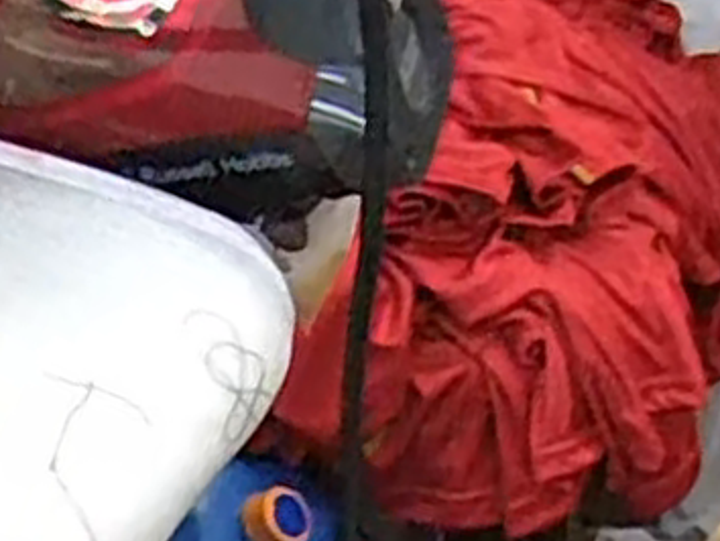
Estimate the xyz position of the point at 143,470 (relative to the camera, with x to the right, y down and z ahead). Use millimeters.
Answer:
(-65, 60, 421)

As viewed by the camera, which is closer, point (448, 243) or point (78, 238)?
point (78, 238)

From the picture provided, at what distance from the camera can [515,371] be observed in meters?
0.870

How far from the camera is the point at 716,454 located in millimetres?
1303

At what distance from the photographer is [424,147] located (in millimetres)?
546

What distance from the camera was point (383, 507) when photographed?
908 millimetres

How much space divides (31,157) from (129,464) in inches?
5.69

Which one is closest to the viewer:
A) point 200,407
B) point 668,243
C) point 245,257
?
point 200,407

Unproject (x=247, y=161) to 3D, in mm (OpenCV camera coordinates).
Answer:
(-42, -40, 521)

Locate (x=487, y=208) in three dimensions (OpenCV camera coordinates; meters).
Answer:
(0.077, -0.038, 0.871)

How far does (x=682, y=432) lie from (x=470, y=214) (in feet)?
0.717

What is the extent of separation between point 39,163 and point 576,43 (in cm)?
58.3

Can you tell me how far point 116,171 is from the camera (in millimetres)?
536

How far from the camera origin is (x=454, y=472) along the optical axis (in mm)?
890

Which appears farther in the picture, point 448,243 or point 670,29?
point 670,29

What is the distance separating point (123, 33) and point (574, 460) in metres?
0.445

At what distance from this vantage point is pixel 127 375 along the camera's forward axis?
1.427 feet

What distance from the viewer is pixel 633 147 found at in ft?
3.062

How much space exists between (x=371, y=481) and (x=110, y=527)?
1.637 feet

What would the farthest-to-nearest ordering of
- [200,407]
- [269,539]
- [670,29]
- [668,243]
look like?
[670,29], [668,243], [269,539], [200,407]

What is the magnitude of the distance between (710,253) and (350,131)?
21.70 inches

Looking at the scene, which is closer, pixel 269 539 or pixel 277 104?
pixel 277 104

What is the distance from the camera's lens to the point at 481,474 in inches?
34.90
